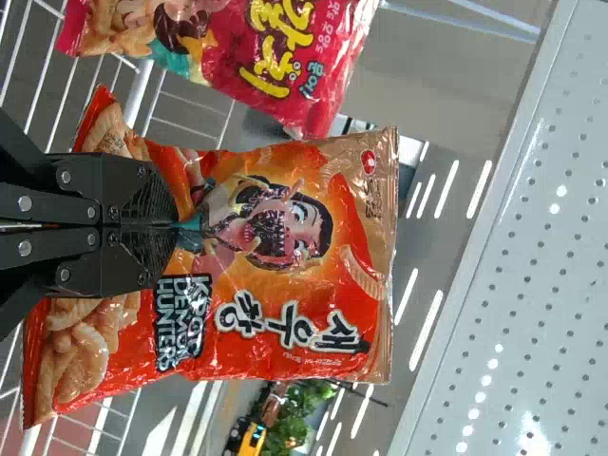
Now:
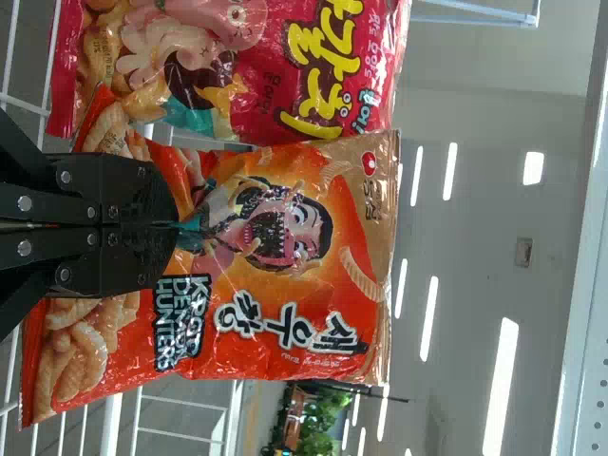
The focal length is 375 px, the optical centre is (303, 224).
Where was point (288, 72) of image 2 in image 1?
[248, 35]
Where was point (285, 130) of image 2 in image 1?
[243, 83]
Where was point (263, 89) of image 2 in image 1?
[228, 46]
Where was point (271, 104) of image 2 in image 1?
[234, 59]
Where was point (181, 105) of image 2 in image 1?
[163, 47]
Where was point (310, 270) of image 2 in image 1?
moved
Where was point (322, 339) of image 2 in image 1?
moved
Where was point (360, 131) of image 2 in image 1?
[307, 96]
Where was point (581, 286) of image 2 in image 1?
[470, 262]
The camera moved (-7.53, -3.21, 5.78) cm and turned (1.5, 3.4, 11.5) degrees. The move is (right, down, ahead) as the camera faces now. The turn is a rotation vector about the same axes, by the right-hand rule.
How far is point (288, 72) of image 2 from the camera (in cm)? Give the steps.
In image 1: (248, 35)
Lens distortion: small
Without the rotation = (248, 35) rotated by (-1.5, -3.4, -11.5) degrees = (190, 62)
Disparity in x = 190 - 288 = -98 px
Pixels from centre = 190 - 303 = -113 px
Depth = (focal length * move right - pixels from centre * move ahead) / disparity = (375 * (-7.53) - (-113) * 5.78) / (-98) = (-2823.75 - (-653.14)) / (-98) = -2170.61 / (-98) = 22.1 cm
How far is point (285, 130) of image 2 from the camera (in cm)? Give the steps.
In image 1: (243, 83)
Lens distortion: small
Without the rotation = (243, 83) rotated by (-1.5, -3.4, -11.5) degrees = (195, 109)
Disparity in x = 195 - 285 = -90 px
Pixels from centre = 195 - 303 = -108 px
Depth = (focal length * move right - pixels from centre * move ahead) / disparity = (375 * (-7.53) - (-108) * 5.78) / (-90) = (-2823.75 - (-624.24)) / (-90) = -2199.51 / (-90) = 24.4 cm
